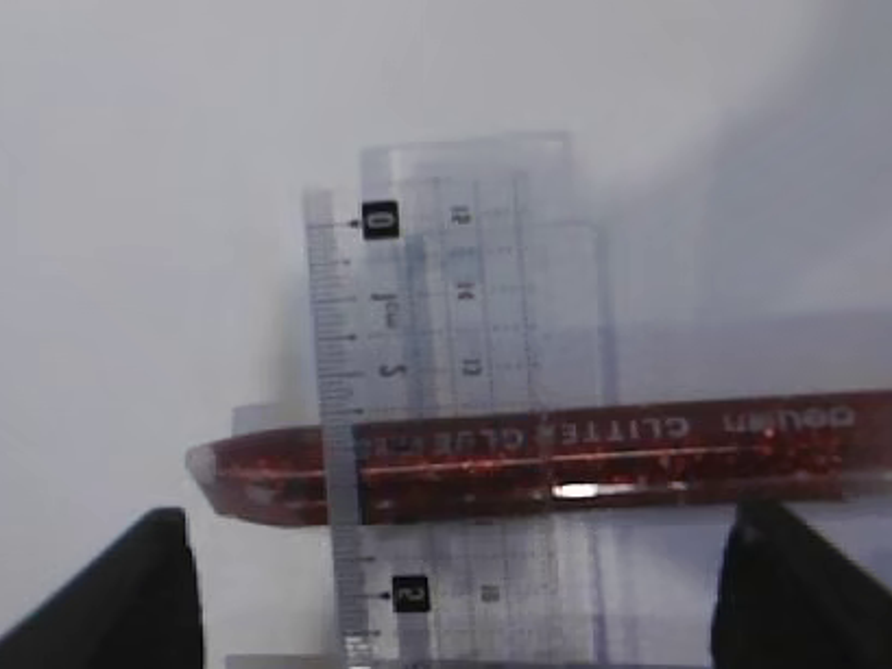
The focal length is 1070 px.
> Please tell me the depth of the red glitter-glue pen at pixel (x=677, y=449) as seen from the camera. In cm, please.
14.1 centimeters
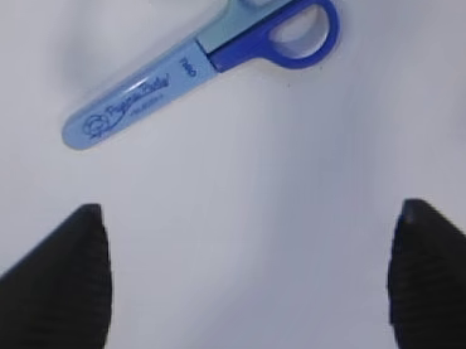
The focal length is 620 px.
> Please tell me the depth of the blue scissors at pixel (x=203, y=57) as seen from the camera. In cm, please.
24.5 centimeters
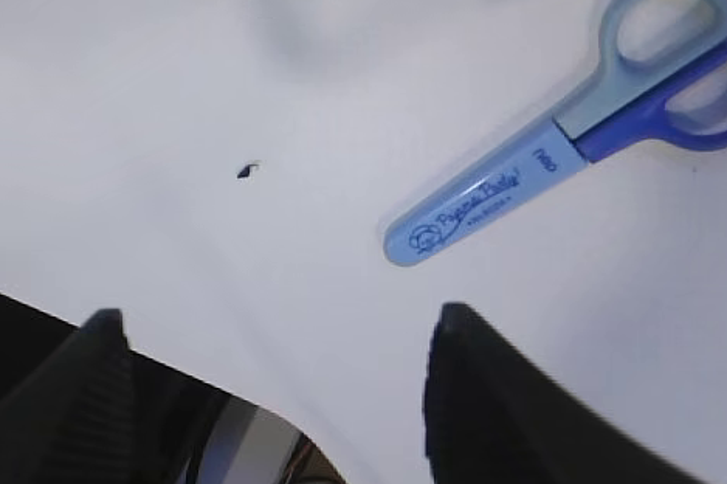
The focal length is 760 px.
> Please tell me the depth of the blue scissors at pixel (x=572, y=143) as seen from the camera. In cm, please.
22.4 centimeters
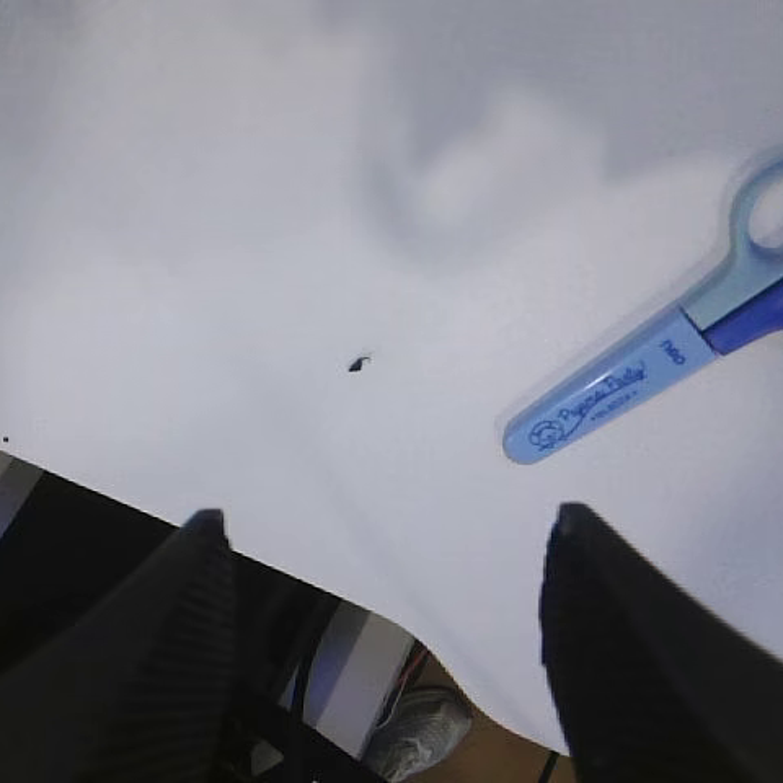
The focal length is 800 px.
> Please tell me the depth of the blue scissors at pixel (x=715, y=336) as seen from the camera. In cm, please.
22.2 centimeters
